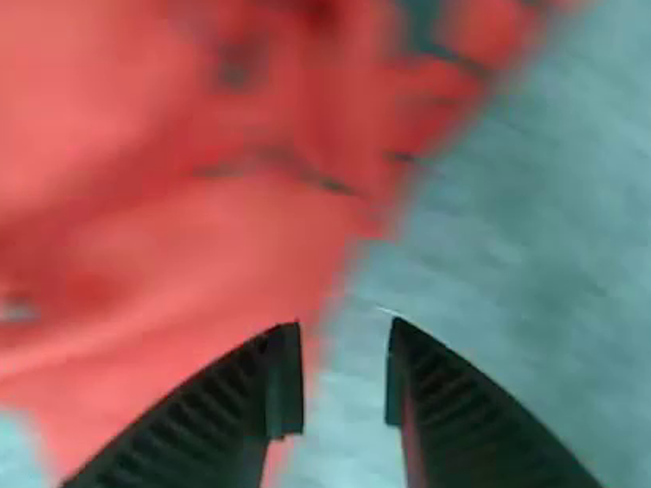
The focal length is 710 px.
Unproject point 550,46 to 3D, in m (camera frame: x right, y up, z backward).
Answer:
(0.058, 0.051, -0.182)

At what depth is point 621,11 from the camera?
178mm

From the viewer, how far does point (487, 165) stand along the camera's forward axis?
196 millimetres

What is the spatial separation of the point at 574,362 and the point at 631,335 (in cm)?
1.9

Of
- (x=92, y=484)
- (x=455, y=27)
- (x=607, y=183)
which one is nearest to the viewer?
(x=92, y=484)

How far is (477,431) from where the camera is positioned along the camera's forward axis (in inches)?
4.00

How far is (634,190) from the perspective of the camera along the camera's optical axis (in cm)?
19.8

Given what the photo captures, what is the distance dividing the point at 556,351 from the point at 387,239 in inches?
2.60

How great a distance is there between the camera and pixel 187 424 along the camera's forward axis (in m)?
0.11

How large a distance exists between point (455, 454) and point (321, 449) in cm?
14.9

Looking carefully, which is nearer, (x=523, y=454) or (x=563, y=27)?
(x=523, y=454)

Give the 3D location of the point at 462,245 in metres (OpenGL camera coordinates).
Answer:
(0.040, 0.000, -0.207)

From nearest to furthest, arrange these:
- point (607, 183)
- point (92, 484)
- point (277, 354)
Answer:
point (92, 484) < point (277, 354) < point (607, 183)

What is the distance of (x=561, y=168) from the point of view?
0.642 ft

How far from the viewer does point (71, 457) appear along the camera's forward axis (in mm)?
225

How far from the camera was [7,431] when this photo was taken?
0.24 meters

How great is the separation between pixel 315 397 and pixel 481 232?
0.250ft

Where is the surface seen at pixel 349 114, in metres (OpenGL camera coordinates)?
(0.006, 0.032, -0.173)

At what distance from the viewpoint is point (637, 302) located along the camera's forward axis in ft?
0.70

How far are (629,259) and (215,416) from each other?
0.478 ft

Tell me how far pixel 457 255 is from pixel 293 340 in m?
0.09

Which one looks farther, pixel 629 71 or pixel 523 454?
pixel 629 71
